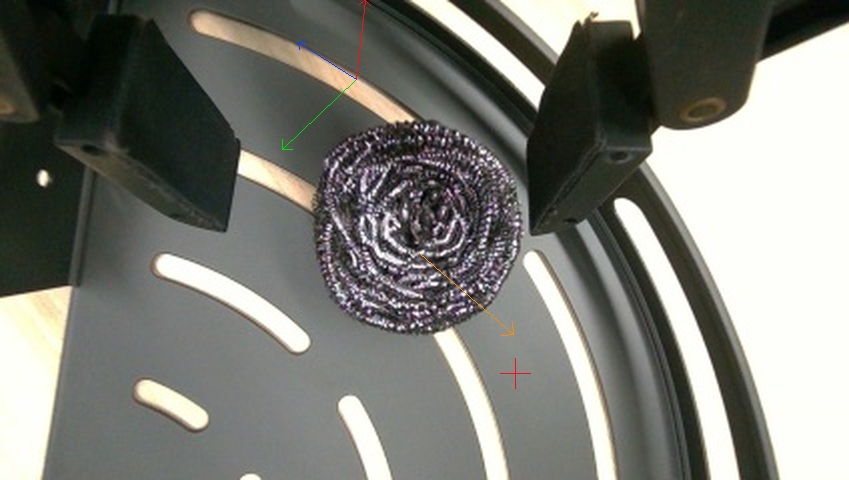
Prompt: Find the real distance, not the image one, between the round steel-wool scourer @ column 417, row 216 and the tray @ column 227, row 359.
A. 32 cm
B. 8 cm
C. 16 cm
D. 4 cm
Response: B. 8 cm

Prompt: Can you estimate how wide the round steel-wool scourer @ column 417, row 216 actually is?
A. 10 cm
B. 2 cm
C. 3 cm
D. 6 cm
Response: D. 6 cm

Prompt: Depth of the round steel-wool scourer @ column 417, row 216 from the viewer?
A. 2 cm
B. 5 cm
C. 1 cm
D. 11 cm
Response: D. 11 cm

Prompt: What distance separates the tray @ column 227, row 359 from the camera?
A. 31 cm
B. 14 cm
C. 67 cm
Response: B. 14 cm

